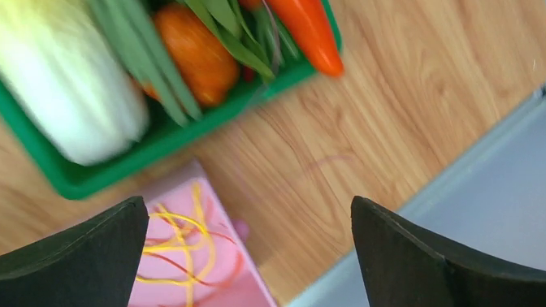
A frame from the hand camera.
Whether the green vegetable tray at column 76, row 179 is to the gripper's right. Yes or no? No.
Give the along-axis distance from the fingertip plane to the green vegetable tray. Answer in a sentence. For the fingertips to be even with the green vegetable tray, the arm must advance 3.0 in.
how far from the pink box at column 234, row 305 are the gripper tips right now
Answer in a sentence. The distance from the fingertips to the pink box is 9.1 in.
